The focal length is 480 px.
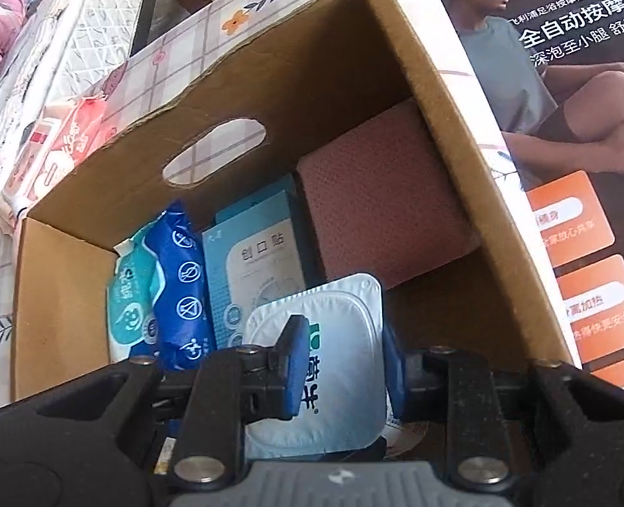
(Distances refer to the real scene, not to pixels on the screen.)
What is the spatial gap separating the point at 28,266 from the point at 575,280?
1.122ft

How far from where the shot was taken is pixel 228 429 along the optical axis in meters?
0.07

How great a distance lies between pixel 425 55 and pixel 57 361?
0.27 meters

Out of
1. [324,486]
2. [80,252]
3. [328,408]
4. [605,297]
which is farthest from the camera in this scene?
[80,252]

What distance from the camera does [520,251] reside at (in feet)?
0.40

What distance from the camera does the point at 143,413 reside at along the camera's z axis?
78mm

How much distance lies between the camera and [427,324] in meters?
0.24

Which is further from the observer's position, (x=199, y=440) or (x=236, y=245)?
(x=236, y=245)

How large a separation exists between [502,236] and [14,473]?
0.407 feet

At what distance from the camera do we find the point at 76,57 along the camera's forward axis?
2.727 feet

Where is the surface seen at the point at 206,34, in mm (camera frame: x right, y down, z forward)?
(-114, -226, 460)

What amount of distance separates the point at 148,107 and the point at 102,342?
265 millimetres

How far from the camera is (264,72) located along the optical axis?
0.24 metres

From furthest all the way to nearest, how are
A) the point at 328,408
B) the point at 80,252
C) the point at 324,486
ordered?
the point at 80,252, the point at 328,408, the point at 324,486

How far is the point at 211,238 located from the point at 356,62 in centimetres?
14.5

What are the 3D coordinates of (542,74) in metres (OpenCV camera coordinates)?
(0.165, -0.127, 0.302)

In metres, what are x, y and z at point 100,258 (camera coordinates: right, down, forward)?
(-0.159, 0.006, 0.339)

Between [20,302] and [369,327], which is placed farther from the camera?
[20,302]

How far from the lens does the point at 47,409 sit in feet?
0.22

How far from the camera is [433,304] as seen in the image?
0.789 feet

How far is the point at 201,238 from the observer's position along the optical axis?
1.112ft

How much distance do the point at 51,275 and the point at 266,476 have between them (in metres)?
0.29
